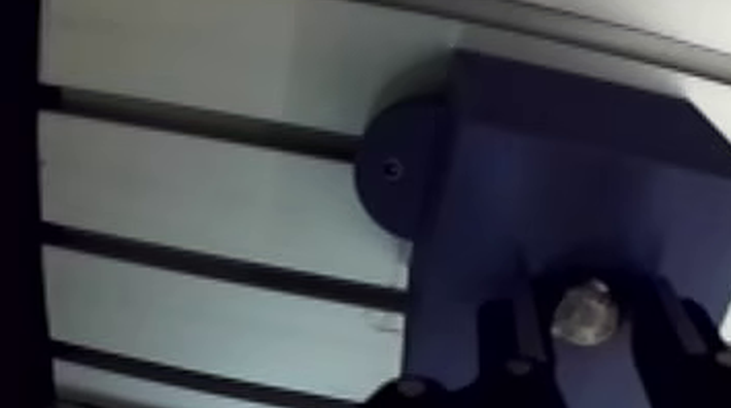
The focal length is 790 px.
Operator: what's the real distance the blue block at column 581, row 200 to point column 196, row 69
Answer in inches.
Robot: Taking depth into account, the blue block at column 581, row 200 and point column 196, row 69 are 5.0 in apart.
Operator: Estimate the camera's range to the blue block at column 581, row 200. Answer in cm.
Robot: Relative to the camera, the blue block at column 581, row 200 sits at a depth of 16.5 cm.
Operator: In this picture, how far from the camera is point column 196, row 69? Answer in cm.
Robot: Looking through the camera, point column 196, row 69 is about 23.6 cm away.
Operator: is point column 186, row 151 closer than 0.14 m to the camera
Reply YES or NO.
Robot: NO
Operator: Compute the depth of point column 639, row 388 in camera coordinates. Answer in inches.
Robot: The depth of point column 639, row 388 is 7.2 in.
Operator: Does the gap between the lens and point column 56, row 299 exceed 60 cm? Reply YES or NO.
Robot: NO
